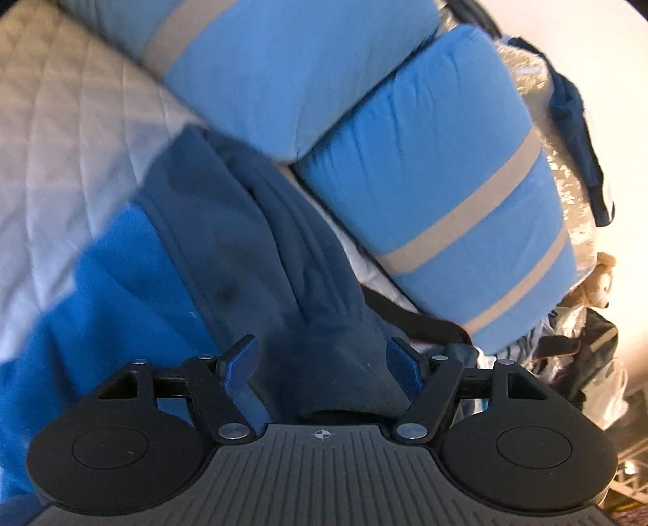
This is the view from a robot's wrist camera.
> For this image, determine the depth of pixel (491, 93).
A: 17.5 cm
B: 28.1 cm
B
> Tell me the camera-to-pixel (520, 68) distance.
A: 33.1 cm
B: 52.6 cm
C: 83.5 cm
A
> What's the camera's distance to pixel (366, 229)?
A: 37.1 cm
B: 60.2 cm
A
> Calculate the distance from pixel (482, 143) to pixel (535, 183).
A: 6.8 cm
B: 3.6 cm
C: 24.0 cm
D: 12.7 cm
D
